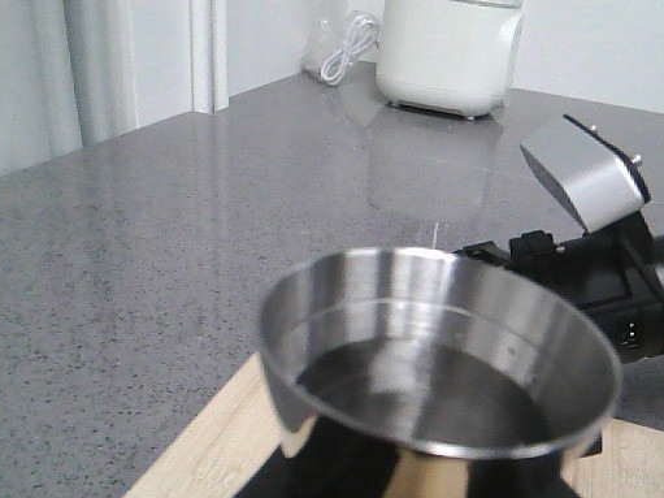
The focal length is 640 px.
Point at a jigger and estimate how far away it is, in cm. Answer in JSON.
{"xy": [438, 384], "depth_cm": 10.5}
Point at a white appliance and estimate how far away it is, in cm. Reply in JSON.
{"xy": [447, 51], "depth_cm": 92.5}
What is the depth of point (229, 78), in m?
0.911
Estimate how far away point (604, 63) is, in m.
1.214
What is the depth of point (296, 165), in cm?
69.9
